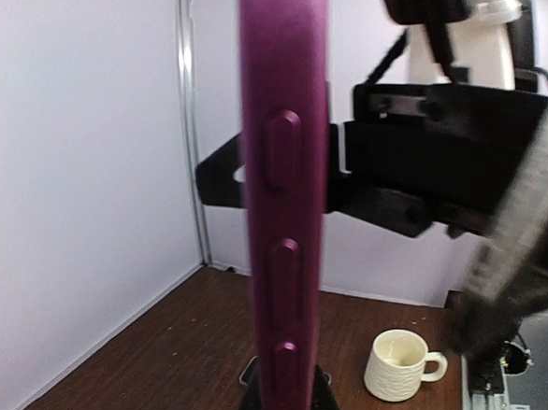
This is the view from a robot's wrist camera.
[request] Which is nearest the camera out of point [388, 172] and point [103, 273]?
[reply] point [388, 172]
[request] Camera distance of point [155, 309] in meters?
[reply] 0.705 m
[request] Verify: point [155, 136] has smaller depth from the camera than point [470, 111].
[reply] no
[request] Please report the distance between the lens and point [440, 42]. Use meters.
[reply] 0.103 m
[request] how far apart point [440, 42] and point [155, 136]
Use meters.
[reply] 0.749 m
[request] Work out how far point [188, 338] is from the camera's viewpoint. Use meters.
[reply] 0.608 m
